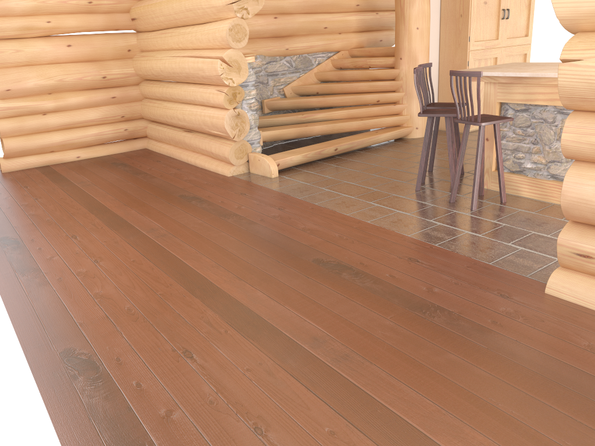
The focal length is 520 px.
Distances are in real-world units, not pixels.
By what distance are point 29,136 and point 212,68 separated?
12.0ft

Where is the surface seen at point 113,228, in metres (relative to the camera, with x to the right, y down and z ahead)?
(-1.88, 0.06, 5.25)

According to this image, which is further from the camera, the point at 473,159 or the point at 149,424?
the point at 473,159

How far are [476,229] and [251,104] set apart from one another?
361 centimetres

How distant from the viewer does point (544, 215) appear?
481 centimetres

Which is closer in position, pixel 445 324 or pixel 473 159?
pixel 445 324

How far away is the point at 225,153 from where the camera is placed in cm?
692

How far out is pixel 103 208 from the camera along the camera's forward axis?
5944 mm

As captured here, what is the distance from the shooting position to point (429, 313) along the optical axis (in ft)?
10.8

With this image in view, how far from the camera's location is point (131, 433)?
2439mm

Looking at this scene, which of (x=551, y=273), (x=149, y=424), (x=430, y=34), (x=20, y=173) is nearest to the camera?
(x=149, y=424)

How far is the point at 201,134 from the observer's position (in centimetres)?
765

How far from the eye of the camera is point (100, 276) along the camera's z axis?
415 cm

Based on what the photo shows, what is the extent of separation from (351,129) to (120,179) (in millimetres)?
3538

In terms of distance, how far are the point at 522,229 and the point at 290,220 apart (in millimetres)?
2137

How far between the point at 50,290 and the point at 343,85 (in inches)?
236

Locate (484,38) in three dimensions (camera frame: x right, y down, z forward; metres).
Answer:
(3.09, -3.04, 8.49)

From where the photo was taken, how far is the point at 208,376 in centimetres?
281

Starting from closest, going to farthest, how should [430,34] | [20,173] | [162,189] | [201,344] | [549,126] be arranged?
[201,344] → [549,126] → [162,189] → [20,173] → [430,34]

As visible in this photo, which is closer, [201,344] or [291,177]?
[201,344]

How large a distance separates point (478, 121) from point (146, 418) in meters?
3.83

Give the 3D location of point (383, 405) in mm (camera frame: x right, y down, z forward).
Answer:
(420, 887, 2510)

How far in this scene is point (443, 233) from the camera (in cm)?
454
